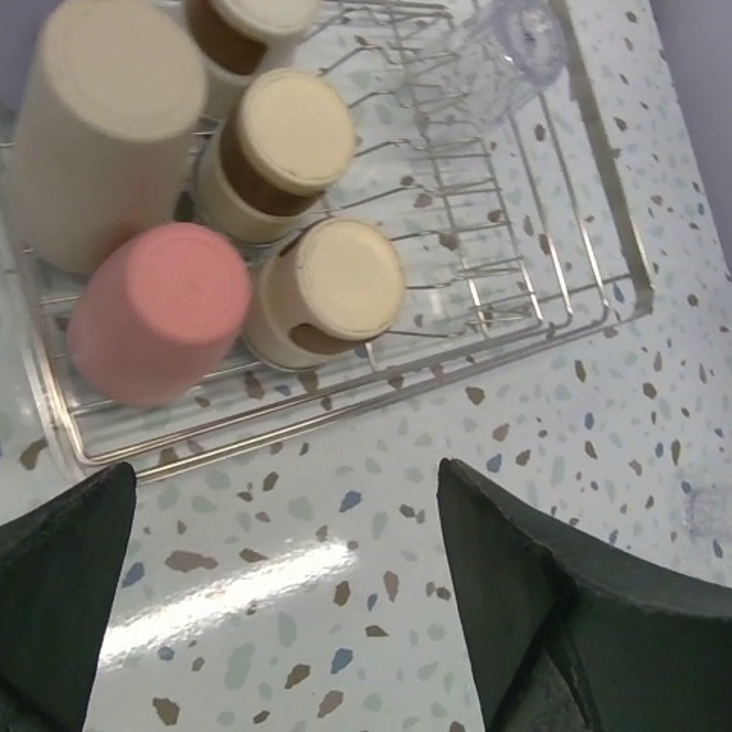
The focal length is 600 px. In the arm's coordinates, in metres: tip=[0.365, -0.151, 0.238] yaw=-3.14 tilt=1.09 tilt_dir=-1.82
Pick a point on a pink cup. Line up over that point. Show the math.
Pink cup: at (159, 313)
Going straight down, the gripper lands at: (136, 480)
Gap right in the image: about -0.017 m, ignoring height (the point only appears right of the landing spot because of the viewpoint)
Gap up in the image: about 0.062 m
Image right, in the arm's axes = (cos(yaw), sin(yaw)) = (cos(-3.14), sin(-3.14)) = (-1.000, -0.002)
Image up, in the arm's axes = (-sin(yaw), cos(yaw)) = (0.002, -1.000)
Move = gap right * image right + gap up * image up = -0.017 * (-1.000, -0.002) + 0.062 * (0.002, -1.000) = (0.017, -0.062) m
New position = tip + move = (0.365, -0.151) + (0.017, -0.062) = (0.382, -0.213) m
Distance to move = sqrt(0.017^2 + (-0.062)^2) = 0.064 m
Lined up before the move (within 0.02 m)? 0.064 >= 0.02, so no
